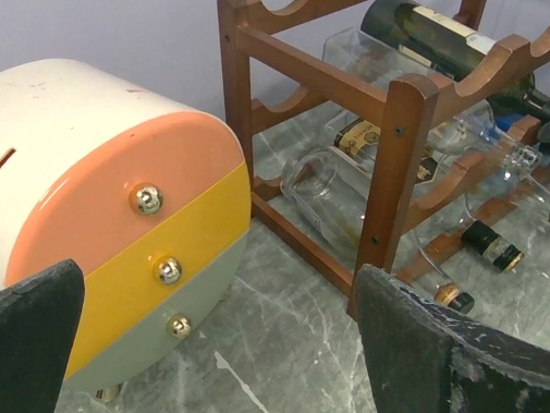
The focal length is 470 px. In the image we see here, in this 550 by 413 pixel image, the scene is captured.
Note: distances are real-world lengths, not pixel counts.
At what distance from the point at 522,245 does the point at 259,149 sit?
14.29 inches

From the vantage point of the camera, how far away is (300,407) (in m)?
0.42

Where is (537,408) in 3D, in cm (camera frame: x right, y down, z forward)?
(3.3, 2.5, 6.1)

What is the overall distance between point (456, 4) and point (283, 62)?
0.52 m

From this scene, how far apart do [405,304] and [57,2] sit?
48.7 cm

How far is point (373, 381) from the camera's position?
130 mm

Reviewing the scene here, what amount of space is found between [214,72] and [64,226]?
40.5 cm

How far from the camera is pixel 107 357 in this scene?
36.1cm

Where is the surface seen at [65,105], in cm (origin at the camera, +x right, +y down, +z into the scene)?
(-14.9, -7.2, 32.5)

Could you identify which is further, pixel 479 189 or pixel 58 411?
pixel 479 189

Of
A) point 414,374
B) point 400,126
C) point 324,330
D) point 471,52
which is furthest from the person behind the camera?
point 471,52

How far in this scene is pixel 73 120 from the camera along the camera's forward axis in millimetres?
309

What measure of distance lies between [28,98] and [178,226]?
14.5 cm

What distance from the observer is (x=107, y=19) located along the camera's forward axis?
0.50 meters

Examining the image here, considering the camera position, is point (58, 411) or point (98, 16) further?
point (98, 16)

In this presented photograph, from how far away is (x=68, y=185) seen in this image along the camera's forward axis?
10.75 inches

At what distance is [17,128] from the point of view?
12.20 inches

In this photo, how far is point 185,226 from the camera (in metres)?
0.37

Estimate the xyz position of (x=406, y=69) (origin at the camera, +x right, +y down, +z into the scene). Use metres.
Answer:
(0.138, -0.145, 0.511)

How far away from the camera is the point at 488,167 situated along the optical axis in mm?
459

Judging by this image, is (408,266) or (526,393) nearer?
(526,393)

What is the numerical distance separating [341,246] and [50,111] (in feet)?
1.15

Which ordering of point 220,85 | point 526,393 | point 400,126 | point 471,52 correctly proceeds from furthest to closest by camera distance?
point 220,85 > point 471,52 > point 400,126 > point 526,393
